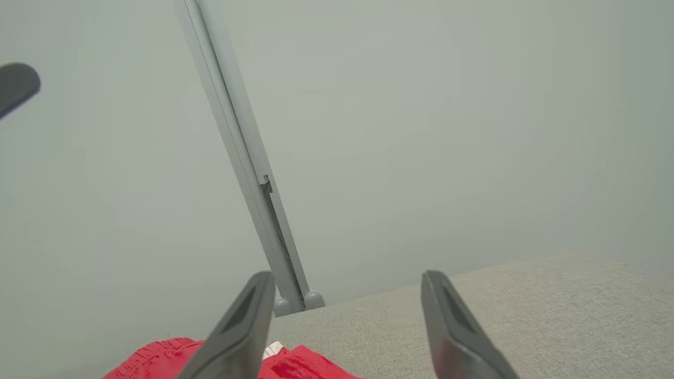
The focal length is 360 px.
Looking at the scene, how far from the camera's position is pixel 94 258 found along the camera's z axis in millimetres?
725

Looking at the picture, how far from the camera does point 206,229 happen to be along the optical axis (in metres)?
0.722

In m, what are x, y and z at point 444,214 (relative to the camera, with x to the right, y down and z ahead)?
(0.213, 0.052, 0.721)

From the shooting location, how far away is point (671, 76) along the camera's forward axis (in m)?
0.675

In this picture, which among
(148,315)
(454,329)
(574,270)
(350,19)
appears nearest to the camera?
(454,329)

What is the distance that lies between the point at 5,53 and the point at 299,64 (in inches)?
19.91

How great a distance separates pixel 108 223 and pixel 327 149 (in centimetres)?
45.6

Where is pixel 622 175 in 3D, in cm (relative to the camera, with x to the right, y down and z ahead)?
(56.0, -2.8, 70.8)

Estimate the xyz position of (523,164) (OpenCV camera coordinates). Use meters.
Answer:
(0.357, -0.046, 0.703)

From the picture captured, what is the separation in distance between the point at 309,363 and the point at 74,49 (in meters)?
0.682

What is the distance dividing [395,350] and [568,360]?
13.2 centimetres

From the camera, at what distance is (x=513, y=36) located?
26.14 inches

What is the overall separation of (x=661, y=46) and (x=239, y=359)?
2.931ft

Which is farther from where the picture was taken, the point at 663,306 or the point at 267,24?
the point at 267,24

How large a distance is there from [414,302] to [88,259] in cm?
68.3

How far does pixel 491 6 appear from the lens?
2.153 feet

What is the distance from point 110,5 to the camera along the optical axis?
25.45 inches

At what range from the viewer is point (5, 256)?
0.717 metres

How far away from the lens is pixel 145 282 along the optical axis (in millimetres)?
738

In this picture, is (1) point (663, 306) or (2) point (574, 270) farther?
(2) point (574, 270)

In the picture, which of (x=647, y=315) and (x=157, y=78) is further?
(x=157, y=78)

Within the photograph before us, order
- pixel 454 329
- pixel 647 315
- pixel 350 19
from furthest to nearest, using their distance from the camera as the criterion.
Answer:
pixel 350 19 > pixel 647 315 > pixel 454 329

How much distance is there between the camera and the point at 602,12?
0.657 meters
